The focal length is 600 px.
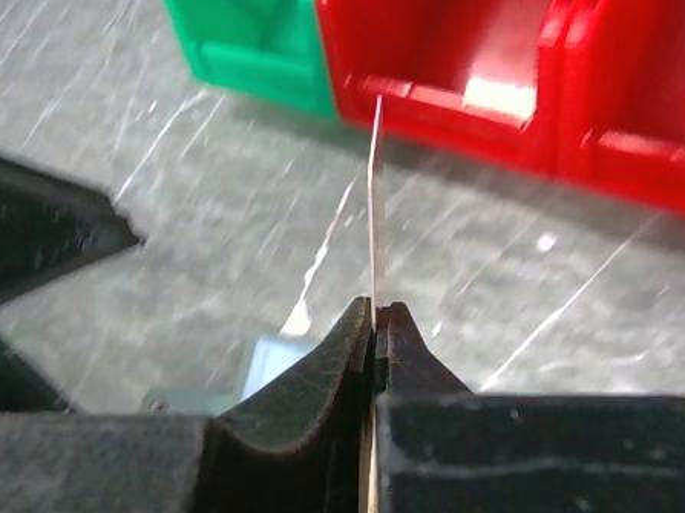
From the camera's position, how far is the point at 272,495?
47 millimetres

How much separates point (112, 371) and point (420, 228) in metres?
0.240

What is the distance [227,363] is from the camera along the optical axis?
1.206 ft

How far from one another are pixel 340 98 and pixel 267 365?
15.0 cm

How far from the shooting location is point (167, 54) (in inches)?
17.84

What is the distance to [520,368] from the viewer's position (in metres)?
0.272

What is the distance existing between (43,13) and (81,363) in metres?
0.327

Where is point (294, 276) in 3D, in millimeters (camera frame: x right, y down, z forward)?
(-27, 11, 352)

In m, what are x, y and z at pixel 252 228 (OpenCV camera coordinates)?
(-0.055, -0.017, 0.376)

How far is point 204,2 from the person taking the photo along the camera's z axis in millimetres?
359

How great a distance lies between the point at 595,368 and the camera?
0.833 feet

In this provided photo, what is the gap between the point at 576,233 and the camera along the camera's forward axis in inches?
10.56

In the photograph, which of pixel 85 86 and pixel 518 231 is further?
pixel 85 86

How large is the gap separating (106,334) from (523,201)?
30.0 cm

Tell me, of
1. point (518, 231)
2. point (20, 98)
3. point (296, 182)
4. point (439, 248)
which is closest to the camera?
point (518, 231)

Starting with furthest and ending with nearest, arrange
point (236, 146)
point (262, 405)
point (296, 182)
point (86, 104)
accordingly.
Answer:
point (86, 104) > point (236, 146) > point (296, 182) > point (262, 405)

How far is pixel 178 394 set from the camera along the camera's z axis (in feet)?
1.261

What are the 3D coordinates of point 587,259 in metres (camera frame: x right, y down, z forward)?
(0.111, 0.001, 0.264)

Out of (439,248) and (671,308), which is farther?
(439,248)

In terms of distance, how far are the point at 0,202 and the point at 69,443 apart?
0.184 m

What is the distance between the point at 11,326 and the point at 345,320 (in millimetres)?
446

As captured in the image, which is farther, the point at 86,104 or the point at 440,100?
the point at 86,104

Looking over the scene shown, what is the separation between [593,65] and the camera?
0.210 m
